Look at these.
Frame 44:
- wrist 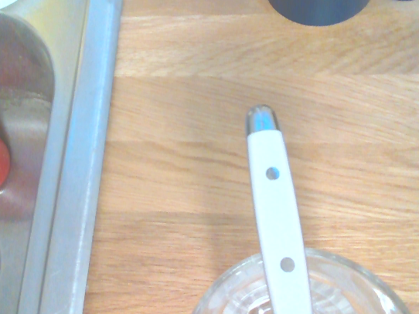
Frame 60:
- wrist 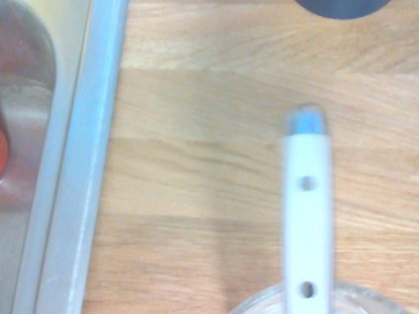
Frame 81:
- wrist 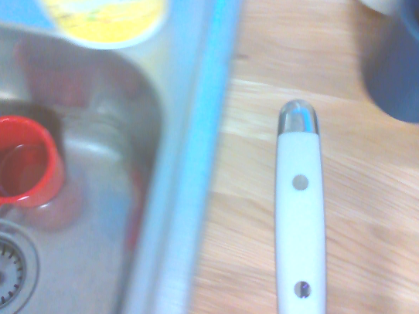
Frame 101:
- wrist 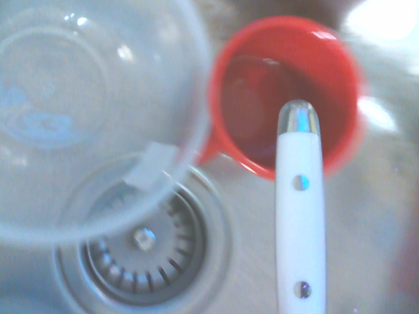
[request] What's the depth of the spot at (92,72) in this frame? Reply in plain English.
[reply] Roughly 29.4 cm.
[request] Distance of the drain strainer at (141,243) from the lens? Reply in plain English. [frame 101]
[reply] About 32.0 cm.
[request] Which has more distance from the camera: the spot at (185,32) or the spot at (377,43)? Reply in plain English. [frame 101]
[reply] The spot at (377,43) is further.
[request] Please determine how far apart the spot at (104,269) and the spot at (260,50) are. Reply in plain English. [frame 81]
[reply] approx 29.3 cm
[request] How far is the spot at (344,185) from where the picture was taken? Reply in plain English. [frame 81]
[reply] It's roughly 36.2 cm from the lens.
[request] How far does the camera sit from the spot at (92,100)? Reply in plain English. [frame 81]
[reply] Around 48.3 cm.
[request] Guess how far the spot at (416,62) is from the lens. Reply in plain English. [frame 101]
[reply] Maybe 28.7 cm.
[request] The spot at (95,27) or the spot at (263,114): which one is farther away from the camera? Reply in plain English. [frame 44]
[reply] The spot at (95,27) is deeper.
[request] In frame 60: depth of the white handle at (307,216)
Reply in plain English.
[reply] Looks like 13.8 cm.
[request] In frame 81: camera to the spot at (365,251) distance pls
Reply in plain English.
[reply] Roughly 34.7 cm from the viewpoint.
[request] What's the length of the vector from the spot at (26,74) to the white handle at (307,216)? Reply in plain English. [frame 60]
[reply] The distance is about 39.1 cm.
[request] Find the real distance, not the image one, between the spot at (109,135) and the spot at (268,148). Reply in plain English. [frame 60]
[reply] Around 10.3 cm.
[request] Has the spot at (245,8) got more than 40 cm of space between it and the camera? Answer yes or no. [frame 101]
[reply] no
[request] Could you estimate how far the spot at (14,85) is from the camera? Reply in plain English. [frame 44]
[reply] The camera is 47.6 cm from the spot at (14,85).
